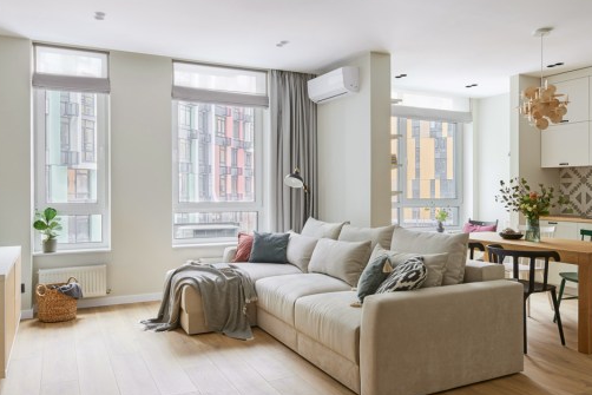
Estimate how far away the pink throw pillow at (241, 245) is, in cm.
513.3
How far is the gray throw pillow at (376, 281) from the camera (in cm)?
327.7
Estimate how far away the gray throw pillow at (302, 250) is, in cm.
478.1
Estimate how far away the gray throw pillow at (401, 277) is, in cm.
306.8
